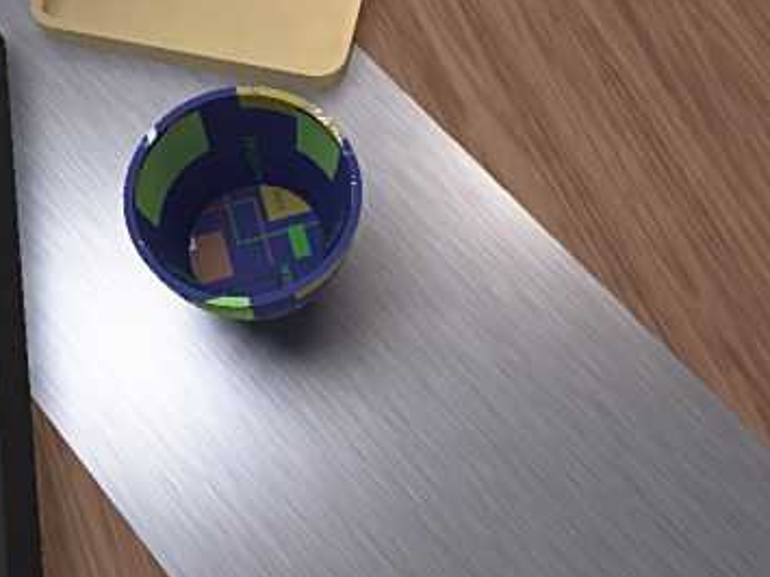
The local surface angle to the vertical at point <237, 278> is 90°.
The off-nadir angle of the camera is 18°.
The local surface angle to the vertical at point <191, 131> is 7°.
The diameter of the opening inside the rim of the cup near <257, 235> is 77 mm.
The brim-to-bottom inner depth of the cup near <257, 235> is 55 mm.
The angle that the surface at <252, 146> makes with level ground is 77°.
